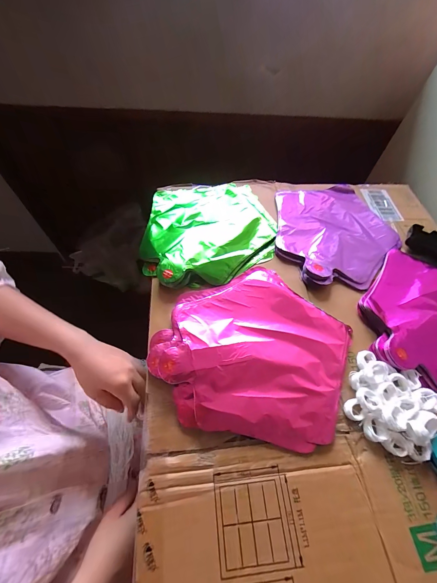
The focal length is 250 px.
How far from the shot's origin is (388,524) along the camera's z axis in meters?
0.261

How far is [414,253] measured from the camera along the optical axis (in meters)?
0.475

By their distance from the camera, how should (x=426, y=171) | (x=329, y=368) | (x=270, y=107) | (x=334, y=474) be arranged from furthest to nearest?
1. (x=270, y=107)
2. (x=426, y=171)
3. (x=329, y=368)
4. (x=334, y=474)

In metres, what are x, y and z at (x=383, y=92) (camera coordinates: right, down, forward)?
(0.632, -0.762, 0.957)

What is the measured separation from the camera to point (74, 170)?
867mm

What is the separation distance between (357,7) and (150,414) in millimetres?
1059

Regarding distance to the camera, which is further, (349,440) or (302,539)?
(349,440)

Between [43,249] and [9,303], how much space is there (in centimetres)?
115.9

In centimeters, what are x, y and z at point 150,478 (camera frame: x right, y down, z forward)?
(-7.6, 20.8, 27.8)

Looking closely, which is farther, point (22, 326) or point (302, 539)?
point (22, 326)

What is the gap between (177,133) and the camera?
87.4cm

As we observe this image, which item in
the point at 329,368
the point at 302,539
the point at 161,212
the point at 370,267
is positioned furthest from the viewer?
the point at 161,212

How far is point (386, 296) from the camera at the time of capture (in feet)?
1.323

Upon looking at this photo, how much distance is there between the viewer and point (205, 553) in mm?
247

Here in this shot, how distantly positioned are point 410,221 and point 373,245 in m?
0.142

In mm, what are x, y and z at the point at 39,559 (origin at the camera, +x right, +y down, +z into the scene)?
(-192, 287, 267)

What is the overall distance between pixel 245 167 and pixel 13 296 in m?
0.952

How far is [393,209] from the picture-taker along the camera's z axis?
0.545 m

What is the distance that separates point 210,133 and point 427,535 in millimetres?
1021

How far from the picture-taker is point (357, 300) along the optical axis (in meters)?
0.403

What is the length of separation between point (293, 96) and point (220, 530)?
4.000 feet

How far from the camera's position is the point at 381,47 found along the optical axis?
31.06 inches

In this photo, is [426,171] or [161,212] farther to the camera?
[426,171]
